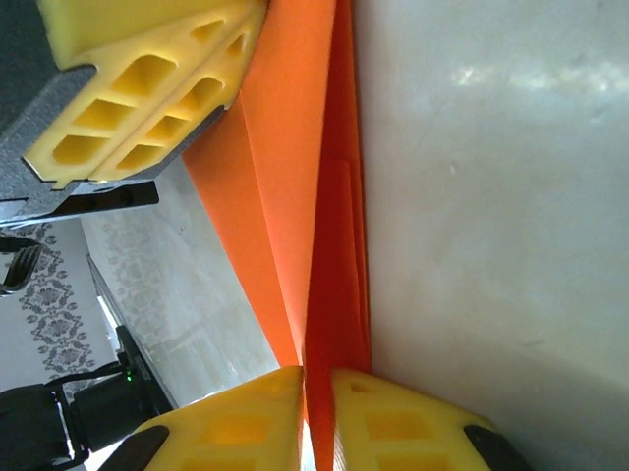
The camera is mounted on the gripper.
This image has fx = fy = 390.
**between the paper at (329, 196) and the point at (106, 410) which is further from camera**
point at (106, 410)

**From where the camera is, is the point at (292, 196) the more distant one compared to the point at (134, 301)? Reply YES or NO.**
NO

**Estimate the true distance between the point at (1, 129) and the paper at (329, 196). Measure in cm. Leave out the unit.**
5.6

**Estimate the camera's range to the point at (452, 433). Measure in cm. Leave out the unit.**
6.1

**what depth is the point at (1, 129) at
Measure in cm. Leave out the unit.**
6.2

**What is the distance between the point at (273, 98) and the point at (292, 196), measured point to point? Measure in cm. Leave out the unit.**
2.1

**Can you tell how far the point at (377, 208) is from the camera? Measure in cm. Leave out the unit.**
7.3

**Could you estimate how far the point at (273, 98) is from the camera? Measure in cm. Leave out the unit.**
7.9

